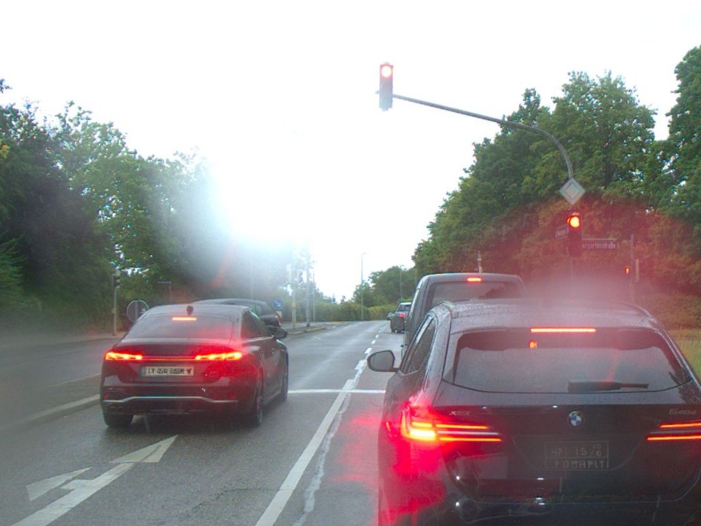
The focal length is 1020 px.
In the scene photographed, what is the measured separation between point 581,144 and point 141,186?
31.7 metres

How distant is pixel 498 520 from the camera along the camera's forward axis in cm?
470

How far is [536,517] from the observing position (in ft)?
15.2

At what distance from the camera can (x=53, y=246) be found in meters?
44.6

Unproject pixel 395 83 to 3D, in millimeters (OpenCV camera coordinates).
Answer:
(886, -3327, 19981)

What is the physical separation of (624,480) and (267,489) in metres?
4.39

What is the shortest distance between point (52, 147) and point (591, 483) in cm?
4113

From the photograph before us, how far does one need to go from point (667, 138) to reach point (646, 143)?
789cm

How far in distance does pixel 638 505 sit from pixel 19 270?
3636cm

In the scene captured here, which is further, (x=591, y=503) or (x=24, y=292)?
(x=24, y=292)

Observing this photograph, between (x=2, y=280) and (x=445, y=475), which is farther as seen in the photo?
(x=2, y=280)

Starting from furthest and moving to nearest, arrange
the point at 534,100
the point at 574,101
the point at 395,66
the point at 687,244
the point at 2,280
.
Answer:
1. the point at 534,100
2. the point at 574,101
3. the point at 687,244
4. the point at 2,280
5. the point at 395,66

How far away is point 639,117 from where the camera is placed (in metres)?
60.5

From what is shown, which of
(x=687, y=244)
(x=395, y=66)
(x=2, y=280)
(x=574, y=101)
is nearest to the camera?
(x=395, y=66)

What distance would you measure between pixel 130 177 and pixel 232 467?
6458 cm

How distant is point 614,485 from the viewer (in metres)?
4.66

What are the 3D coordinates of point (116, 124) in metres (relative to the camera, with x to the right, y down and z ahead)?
(-16.58, -9.40, 74.93)

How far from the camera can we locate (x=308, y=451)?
10.4 meters

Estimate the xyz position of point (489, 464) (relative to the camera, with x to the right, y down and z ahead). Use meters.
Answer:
(0.66, 0.91, 4.75)

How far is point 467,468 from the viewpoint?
4783mm

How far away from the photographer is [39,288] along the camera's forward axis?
139 feet

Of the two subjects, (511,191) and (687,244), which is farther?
(511,191)

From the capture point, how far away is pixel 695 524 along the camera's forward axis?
470 centimetres
